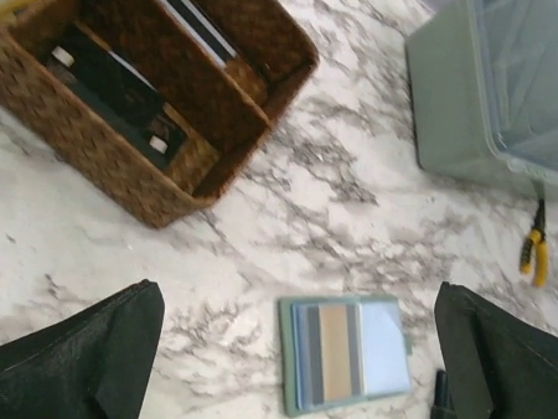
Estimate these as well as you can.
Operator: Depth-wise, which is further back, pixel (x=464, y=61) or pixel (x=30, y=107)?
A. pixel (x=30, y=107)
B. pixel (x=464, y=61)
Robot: B.
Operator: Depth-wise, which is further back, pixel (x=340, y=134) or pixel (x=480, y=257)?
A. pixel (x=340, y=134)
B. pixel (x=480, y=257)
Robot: B.
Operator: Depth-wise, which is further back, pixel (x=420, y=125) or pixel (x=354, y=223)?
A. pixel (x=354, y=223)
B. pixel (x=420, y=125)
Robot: B.
